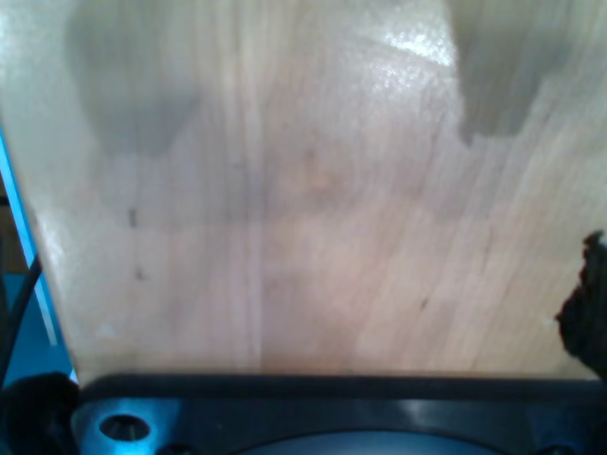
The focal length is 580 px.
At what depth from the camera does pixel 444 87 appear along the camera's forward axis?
3.68 inches

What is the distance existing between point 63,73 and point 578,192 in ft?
0.30

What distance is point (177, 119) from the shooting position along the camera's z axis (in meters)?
0.10

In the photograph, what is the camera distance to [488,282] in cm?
12.2

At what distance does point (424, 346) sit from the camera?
0.440 ft

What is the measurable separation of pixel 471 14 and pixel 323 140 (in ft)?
0.10

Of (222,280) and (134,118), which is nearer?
(134,118)

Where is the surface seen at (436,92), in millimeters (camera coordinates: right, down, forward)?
(22, -23, 94)

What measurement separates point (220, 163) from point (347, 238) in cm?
2.9

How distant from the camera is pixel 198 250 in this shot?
4.47 inches

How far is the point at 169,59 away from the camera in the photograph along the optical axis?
0.09 m

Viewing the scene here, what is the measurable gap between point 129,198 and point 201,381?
0.175ft

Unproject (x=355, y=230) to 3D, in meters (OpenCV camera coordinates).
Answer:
(0.010, 0.000, 0.112)

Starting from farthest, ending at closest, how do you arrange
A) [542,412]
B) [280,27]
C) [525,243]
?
[542,412]
[525,243]
[280,27]

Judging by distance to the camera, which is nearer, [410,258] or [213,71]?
[213,71]

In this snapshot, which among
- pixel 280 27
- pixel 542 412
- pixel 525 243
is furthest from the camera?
pixel 542 412

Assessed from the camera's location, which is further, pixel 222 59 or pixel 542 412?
pixel 542 412

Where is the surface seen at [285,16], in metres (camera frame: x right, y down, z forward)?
(-0.002, -0.032, 0.086)

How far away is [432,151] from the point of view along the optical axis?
0.331 ft

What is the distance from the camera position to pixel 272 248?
0.374 ft

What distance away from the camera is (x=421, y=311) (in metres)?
0.13

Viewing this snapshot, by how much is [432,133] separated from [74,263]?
7.3 centimetres

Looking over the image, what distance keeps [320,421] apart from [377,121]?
7.8cm
